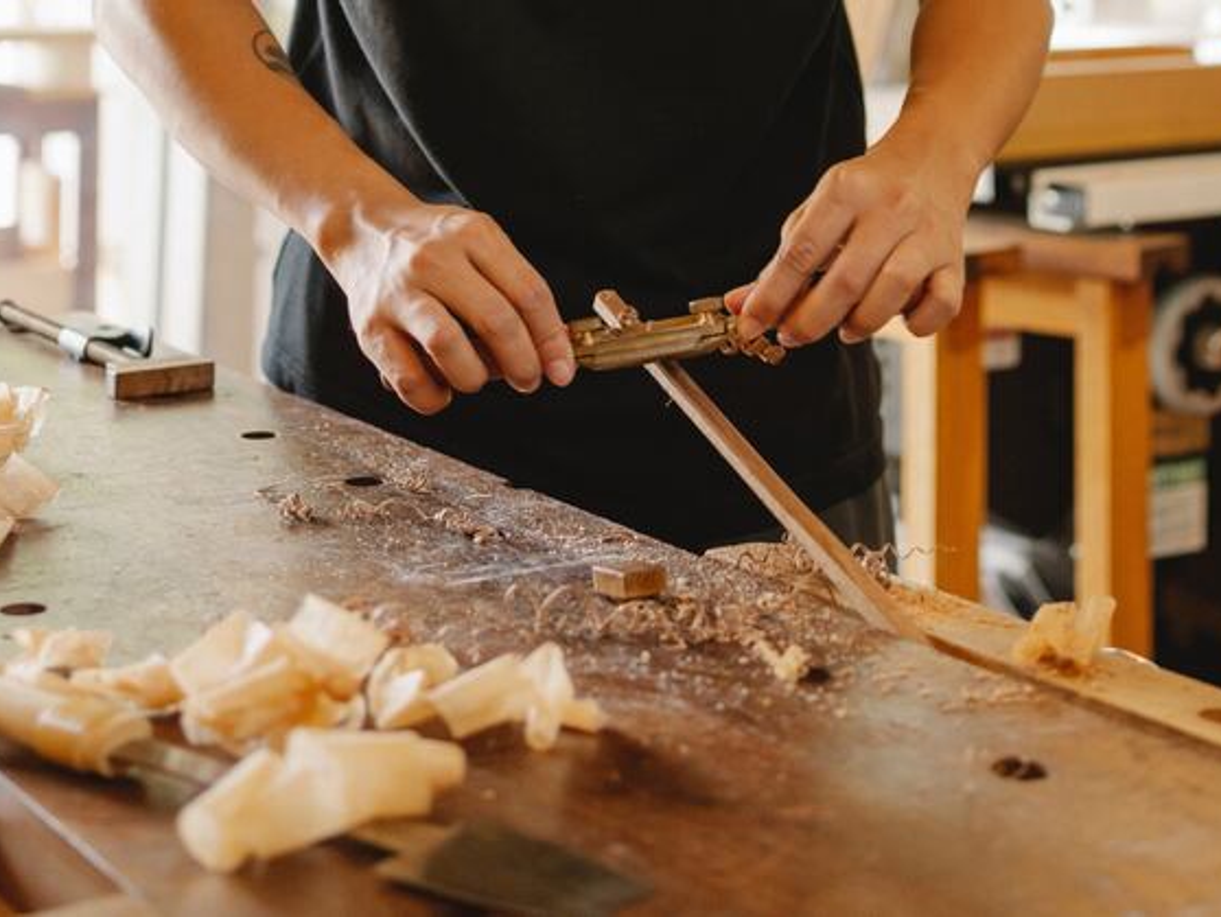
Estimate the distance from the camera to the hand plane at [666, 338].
From the lens, the hand plane at [666, 338] is about 5.7 feet away.
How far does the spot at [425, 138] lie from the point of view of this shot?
The estimated depth of the spot at [425, 138] from the camera is 6.4 feet.
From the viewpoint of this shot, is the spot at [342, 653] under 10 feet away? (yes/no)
yes
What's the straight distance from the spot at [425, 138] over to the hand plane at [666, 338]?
Straight-line distance, the spot at [425, 138] to the hand plane at [666, 338]: 0.9 feet.
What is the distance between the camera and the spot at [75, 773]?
The depth at the spot at [75, 773] is 4.7 feet.
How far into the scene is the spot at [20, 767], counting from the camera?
The camera is separated from the spot at [20, 767] by 4.8 feet.
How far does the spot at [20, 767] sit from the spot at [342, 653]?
Going straight from the spot at [342, 653] to the spot at [20, 767] covers 0.5 feet.
